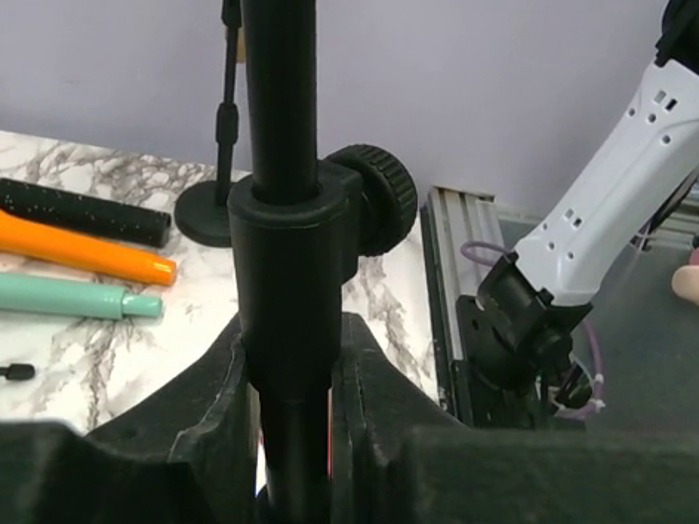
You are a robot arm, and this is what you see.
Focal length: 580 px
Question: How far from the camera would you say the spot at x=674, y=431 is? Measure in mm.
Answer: 599

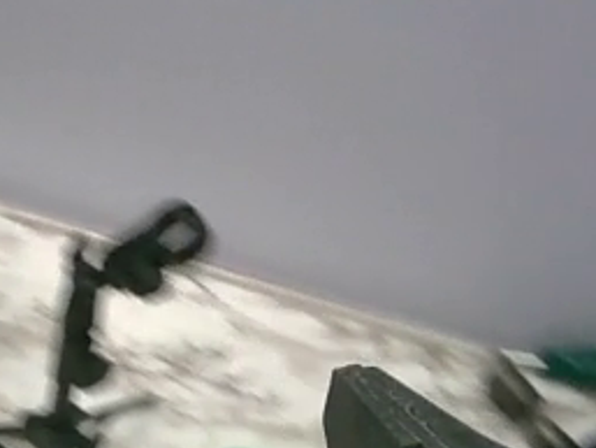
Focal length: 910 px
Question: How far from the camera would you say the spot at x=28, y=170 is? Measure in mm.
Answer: 733

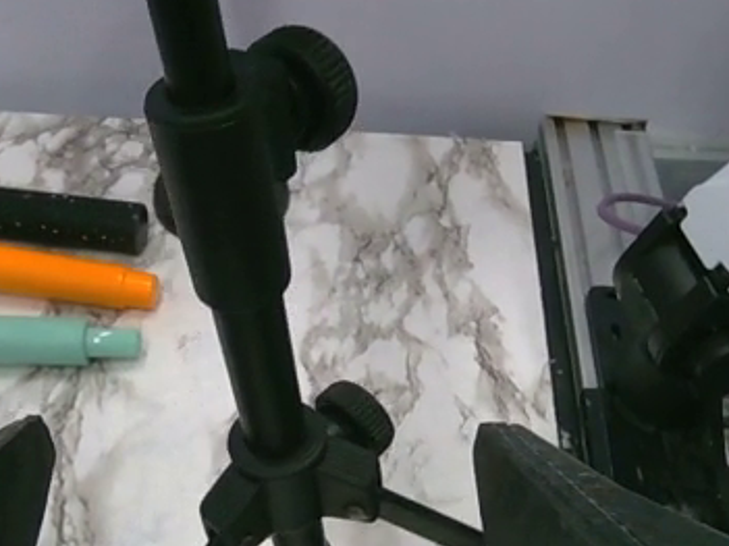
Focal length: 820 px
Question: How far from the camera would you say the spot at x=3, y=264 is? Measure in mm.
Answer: 564

